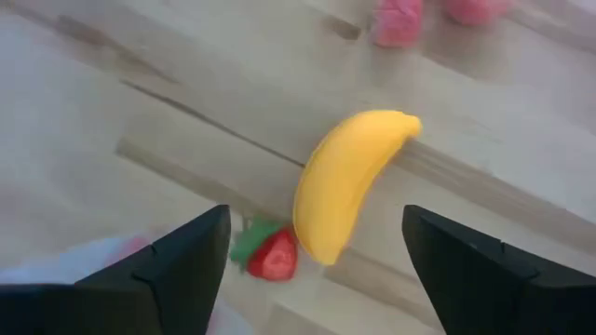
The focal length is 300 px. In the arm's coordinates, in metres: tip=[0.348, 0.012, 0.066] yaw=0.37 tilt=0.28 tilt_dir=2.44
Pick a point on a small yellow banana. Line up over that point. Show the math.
Small yellow banana: at (349, 181)
Going straight down, the gripper lands at: (331, 194)
Offset right in the picture ≈ 0.010 m
Offset up in the picture ≈ 0.006 m
Picture right, in the arm's axes = (cos(yaw), sin(yaw)) = (cos(0.37), sin(0.37)) = (0.932, 0.362)
Picture up, in the arm's axes = (-sin(yaw), cos(yaw)) = (-0.362, 0.932)
Move = offset right × picture right + offset up × picture up = 0.010 × (0.932, 0.362) + 0.006 × (-0.362, 0.932) = (0.007, 0.009) m
Target = tip + move = (0.348, 0.012) + (0.007, 0.009) = (0.355, 0.021) m
Length of the move = √(0.007² + 0.009²) = 0.011 m
Lined up before the move (within 0.02 m)? 0.011 < 0.02, so yes
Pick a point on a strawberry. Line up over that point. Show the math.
Strawberry: at (272, 257)
Going straight down, the gripper lands at: (331, 194)
Offset right in the picture ≈ -0.031 m
Offset up in the picture ≈ -0.037 m
Picture right, in the arm's axes = (cos(yaw), sin(yaw)) = (cos(0.37), sin(0.37)) = (0.932, 0.362)
Picture up, in the arm's axes = (-sin(yaw), cos(yaw)) = (-0.362, 0.932)
Move = offset right × picture right + offset up × picture up = -0.031 × (0.932, 0.362) + (-0.037) × (-0.362, 0.932) = (-0.015, -0.046) m
Target = tip + move = (0.348, 0.012) + (-0.015, -0.046) = (0.333, -0.034) m
Length of the move = √((-0.015)² + (-0.046)²) = 0.048 m
Lined up before the move (within 0.02 m)? 0.048 ≥ 0.02, so no
